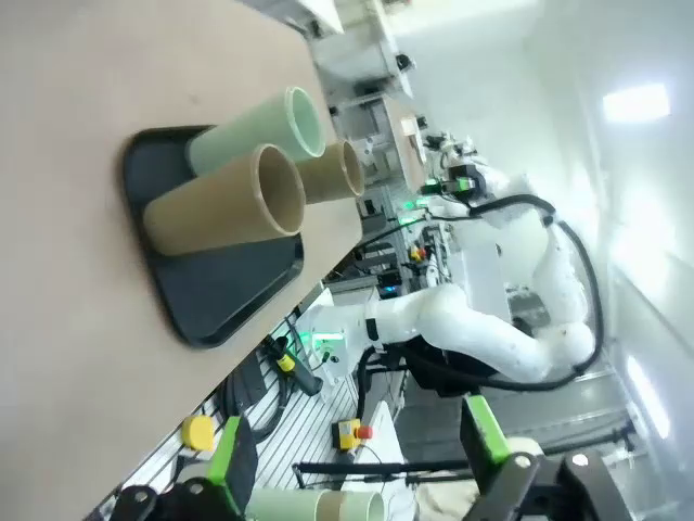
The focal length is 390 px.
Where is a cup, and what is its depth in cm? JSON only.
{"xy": [252, 201], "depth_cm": 31.1}
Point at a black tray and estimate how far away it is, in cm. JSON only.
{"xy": [213, 290], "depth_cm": 46.5}
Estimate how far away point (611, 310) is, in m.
3.752
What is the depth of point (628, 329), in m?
3.326
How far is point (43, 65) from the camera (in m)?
0.260
